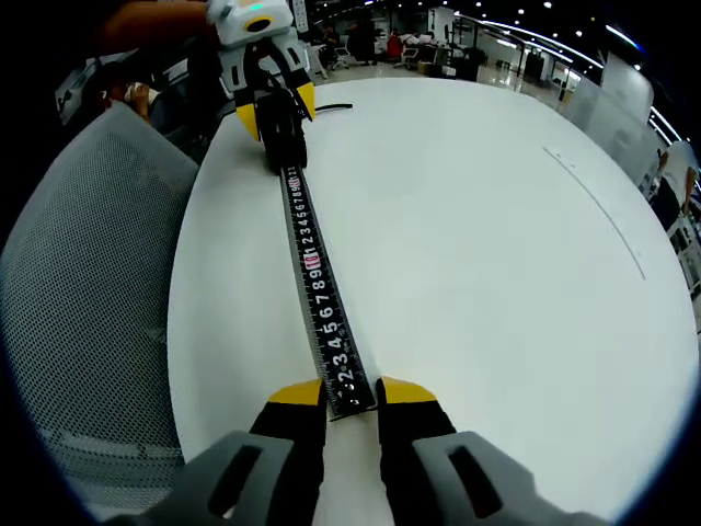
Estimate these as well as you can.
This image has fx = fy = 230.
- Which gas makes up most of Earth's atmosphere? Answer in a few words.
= Mostly nitrogen.
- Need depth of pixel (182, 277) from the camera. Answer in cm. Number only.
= 17.6
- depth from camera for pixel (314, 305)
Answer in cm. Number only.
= 14.2
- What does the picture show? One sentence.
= A gripper with yellow-tipped fingers is at the end of a black measuring tape stretched over a white table, with another gripper at the far end and an office-like room behind.
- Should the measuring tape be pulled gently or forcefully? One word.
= Gently
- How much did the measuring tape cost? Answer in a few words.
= Can't tell from the photo.
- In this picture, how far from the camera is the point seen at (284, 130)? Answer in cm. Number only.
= 20.0
